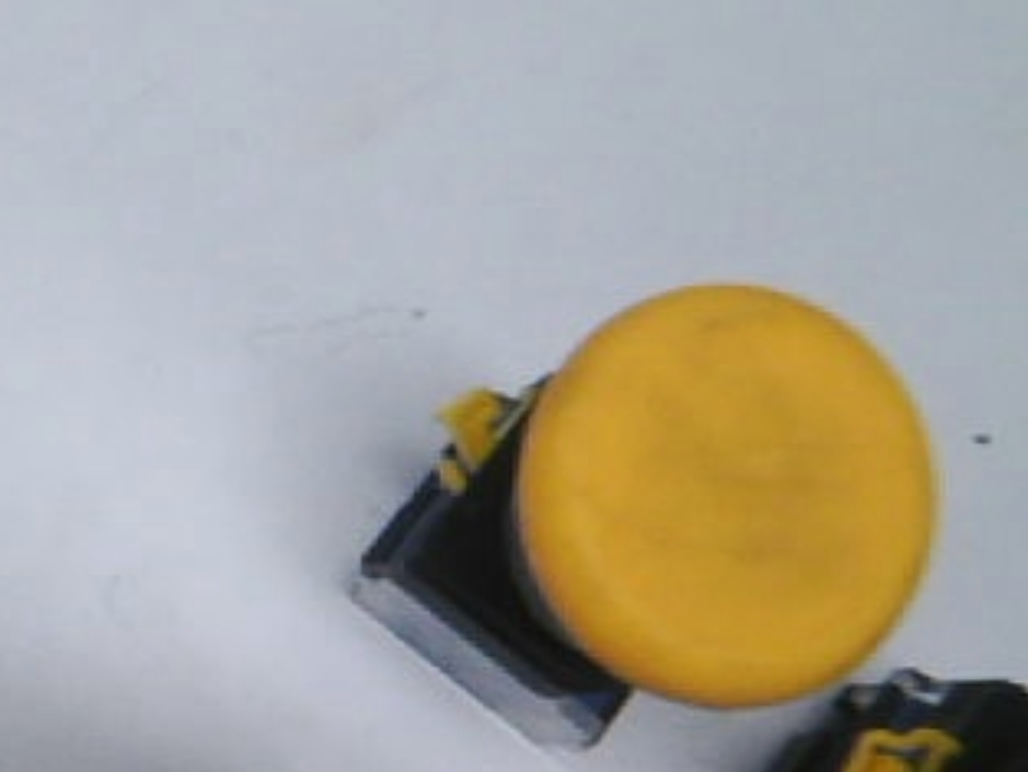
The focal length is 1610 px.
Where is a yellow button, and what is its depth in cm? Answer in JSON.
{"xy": [727, 471], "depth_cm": 14.1}
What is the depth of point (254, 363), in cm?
21.3
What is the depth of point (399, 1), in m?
0.222
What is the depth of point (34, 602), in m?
0.205
